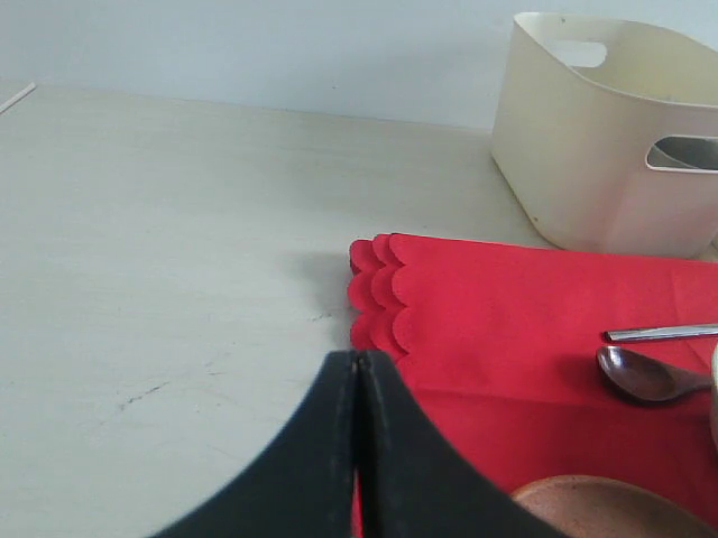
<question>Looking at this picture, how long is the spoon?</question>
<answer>about 5.8 centimetres</answer>
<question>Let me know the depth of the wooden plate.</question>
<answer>about 27.7 centimetres</answer>
